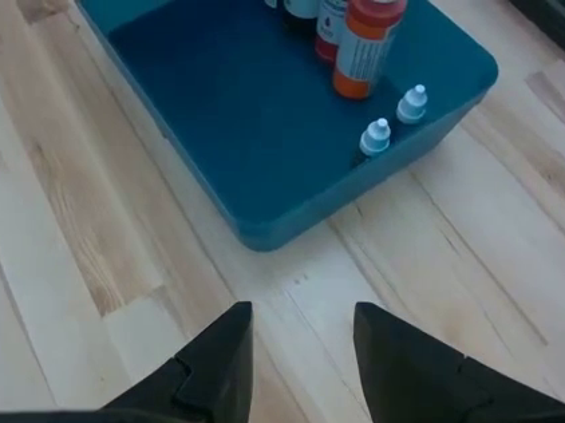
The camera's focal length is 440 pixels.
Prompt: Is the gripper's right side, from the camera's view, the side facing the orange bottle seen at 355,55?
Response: yes

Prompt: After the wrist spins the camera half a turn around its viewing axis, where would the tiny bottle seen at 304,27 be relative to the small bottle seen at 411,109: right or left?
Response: right

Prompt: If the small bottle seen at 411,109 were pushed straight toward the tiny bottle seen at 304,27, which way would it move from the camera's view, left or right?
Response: left

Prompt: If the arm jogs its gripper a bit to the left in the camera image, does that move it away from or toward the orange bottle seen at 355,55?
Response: away from

